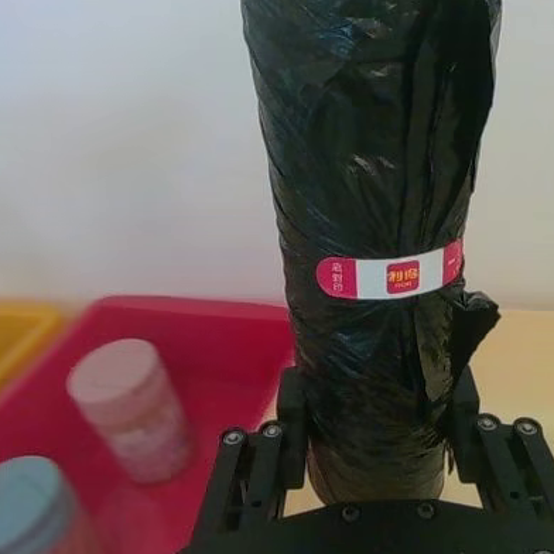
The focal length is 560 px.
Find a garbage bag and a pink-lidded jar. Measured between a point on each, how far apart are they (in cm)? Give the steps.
Garbage bag: pixel (372, 21), depth: about 8.3 cm
Pink-lidded jar: pixel (120, 389), depth: about 30.4 cm
Offset in the image plane: about 16.7 cm
Depth offset = 30.4 - 8.3 = 22.1 cm
Total distance = sqrt(offset in the image plane^2 + depth offset^2) = sqrt(16.7^2 + 22.1^2) = 27.7 cm
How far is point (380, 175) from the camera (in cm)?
9.9
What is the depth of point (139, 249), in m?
0.392
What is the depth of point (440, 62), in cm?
8.8
